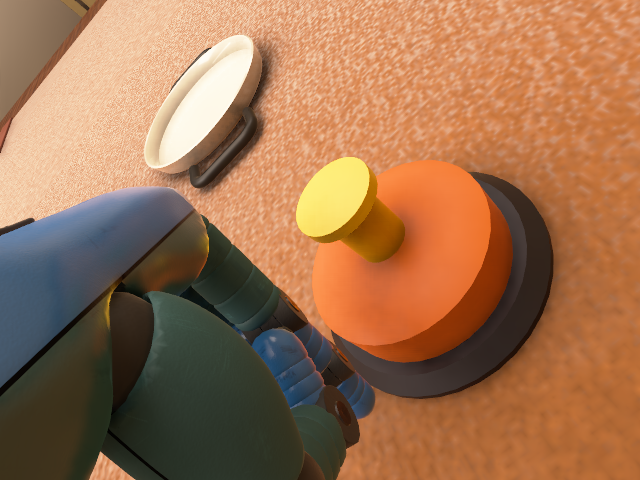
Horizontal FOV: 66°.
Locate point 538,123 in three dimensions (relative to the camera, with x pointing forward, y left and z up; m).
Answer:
(0.228, -0.101, 0.054)

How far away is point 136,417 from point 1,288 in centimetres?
2.8

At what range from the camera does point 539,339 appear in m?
0.18

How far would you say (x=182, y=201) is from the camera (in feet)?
0.42

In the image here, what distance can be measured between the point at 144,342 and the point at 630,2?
257 millimetres

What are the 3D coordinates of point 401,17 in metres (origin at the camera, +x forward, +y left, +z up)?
(0.347, -0.057, 0.156)

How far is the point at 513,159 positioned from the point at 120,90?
0.71 metres

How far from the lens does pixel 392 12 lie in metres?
0.36

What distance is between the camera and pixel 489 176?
8.87 inches

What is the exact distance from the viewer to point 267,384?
0.09 meters

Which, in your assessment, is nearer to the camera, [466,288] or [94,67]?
[466,288]

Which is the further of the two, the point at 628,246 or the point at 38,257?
the point at 628,246

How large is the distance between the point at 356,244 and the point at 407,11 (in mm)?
230

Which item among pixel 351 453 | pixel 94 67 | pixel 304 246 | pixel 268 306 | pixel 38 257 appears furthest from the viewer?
pixel 94 67

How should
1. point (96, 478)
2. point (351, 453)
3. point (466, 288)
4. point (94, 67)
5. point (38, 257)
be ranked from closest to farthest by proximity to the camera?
1. point (38, 257)
2. point (466, 288)
3. point (351, 453)
4. point (96, 478)
5. point (94, 67)

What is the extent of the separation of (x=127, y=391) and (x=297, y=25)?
437mm

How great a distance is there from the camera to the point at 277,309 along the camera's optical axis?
14.7cm

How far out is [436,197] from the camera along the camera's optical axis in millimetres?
195

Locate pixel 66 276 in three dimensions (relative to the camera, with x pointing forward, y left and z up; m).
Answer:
(0.074, 0.038, -0.005)

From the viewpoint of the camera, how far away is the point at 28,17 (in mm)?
2246

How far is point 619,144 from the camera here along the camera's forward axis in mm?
198

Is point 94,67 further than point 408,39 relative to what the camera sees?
Yes

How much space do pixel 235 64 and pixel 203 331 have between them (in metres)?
0.45
